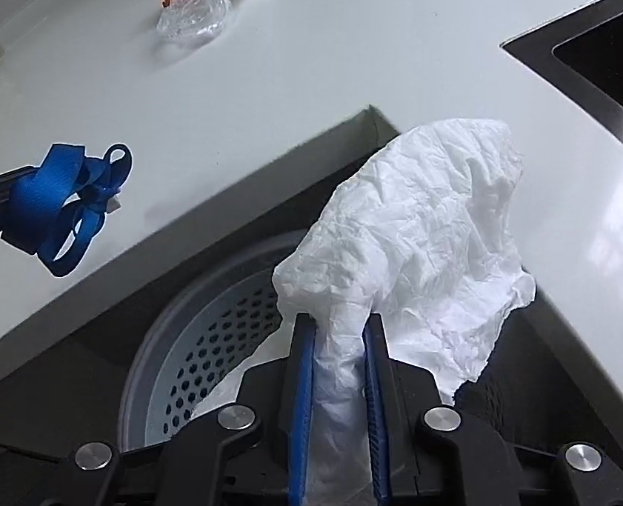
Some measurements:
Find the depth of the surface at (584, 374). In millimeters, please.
166mm
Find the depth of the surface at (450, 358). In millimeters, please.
119mm
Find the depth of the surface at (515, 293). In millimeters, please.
130mm
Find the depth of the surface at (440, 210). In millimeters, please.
133mm
